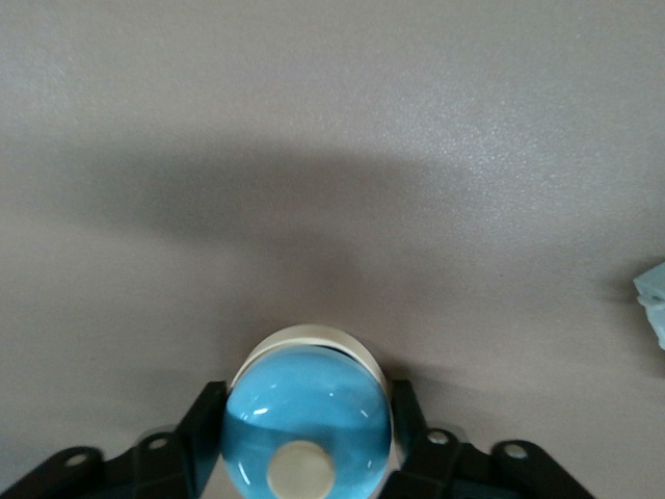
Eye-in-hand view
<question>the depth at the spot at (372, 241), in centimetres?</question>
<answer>14.2cm.</answer>
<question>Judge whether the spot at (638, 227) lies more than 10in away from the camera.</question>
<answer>No.</answer>
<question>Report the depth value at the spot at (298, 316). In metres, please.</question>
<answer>0.149m.</answer>
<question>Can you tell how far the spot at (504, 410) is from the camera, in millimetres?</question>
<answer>151mm.</answer>
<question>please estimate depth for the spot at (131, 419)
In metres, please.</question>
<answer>0.162m.</answer>
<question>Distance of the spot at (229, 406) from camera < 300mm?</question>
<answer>Yes.</answer>
